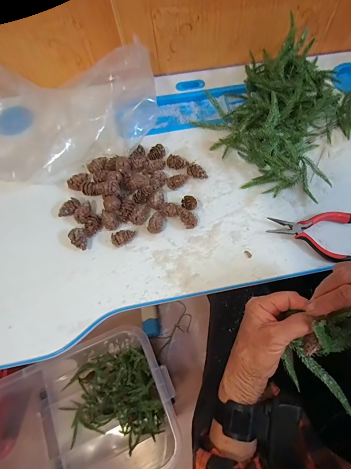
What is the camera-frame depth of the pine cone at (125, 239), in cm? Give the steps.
Opposite edges: (111, 241), (135, 232)
Physical span parallel to the image plane ≈ 3.9 cm
Span in the image = sqrt((135 - 111)^2 + (241 - 232)^2) = 26 px
Focal length ≈ 270 px
Depth = focal length * physical span / span in the image = 270 * 3.9 / 26 = 40.5 cm
